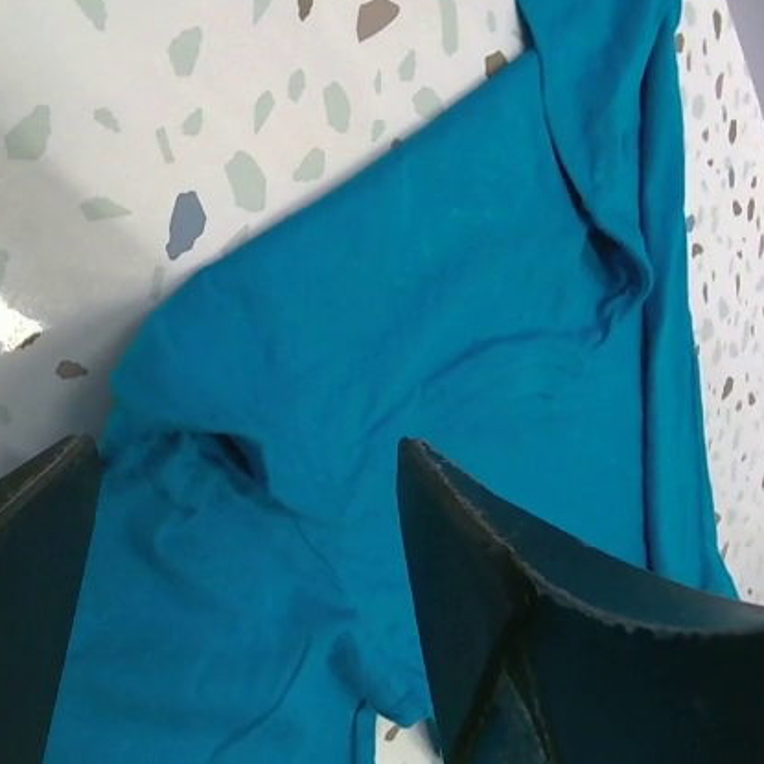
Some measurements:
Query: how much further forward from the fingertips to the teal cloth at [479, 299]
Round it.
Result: 14 cm forward.
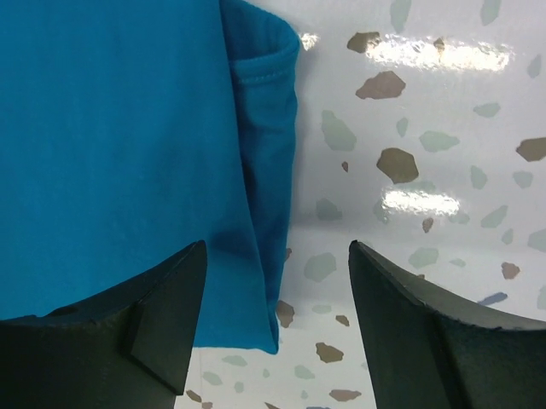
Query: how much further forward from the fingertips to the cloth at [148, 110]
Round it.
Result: 5 cm forward.
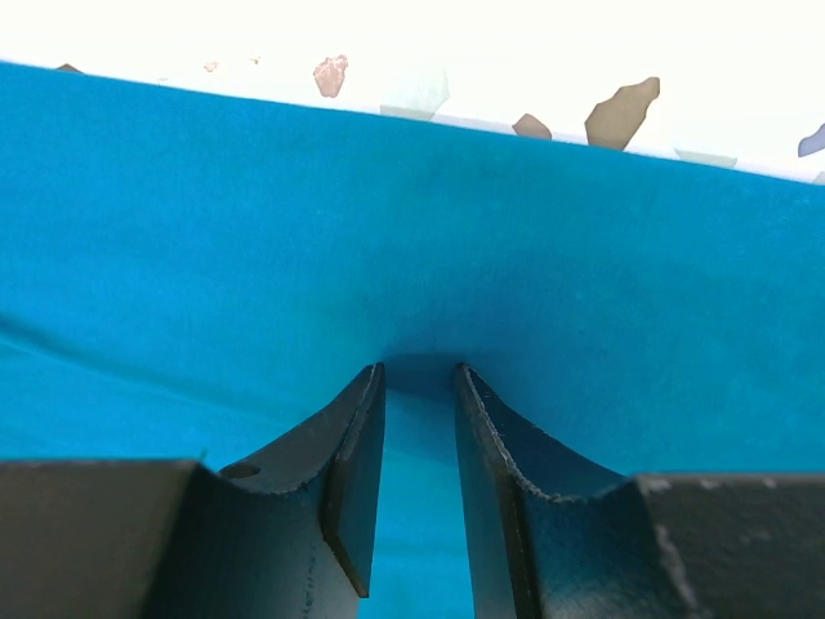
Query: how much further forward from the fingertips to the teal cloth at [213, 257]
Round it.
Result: 3 cm forward.
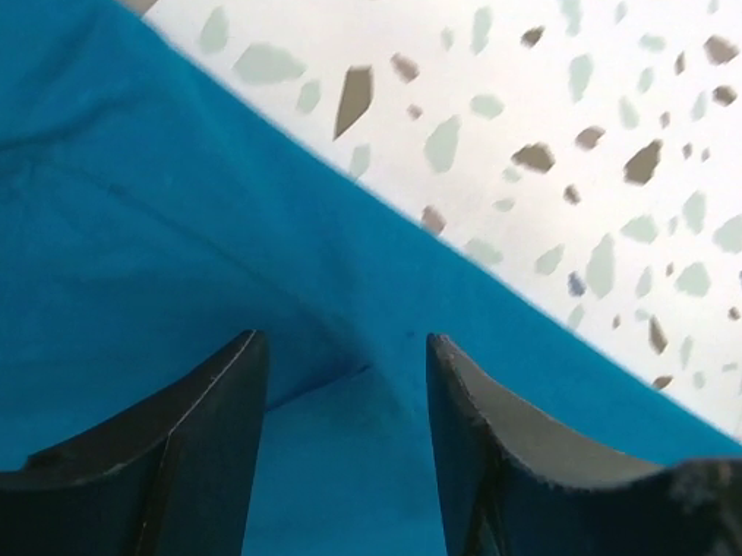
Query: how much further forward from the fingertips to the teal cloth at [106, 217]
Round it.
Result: 3 cm forward.
